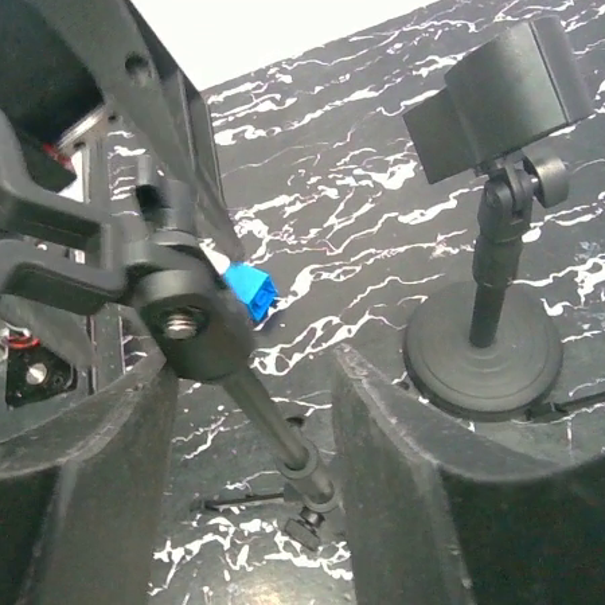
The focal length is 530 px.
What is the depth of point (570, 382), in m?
0.367
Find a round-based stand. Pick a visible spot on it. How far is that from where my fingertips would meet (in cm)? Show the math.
Where the fingertips would meet: pixel (253, 358), depth ≈ 14.9 cm
Round-based stand: pixel (483, 383), depth ≈ 36.7 cm
Forward = object depth - fingertip depth = 36.7 - 14.9 = 21.8 cm
Right of the fingertips ≈ 15.9 cm
Down from the fingertips ≈ 4.8 cm
Total distance = √(forward² + right² + down²) = √(21.8² + 15.9² + 4.8²) = 27.4 cm
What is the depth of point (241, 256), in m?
0.209
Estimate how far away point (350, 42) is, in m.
0.622
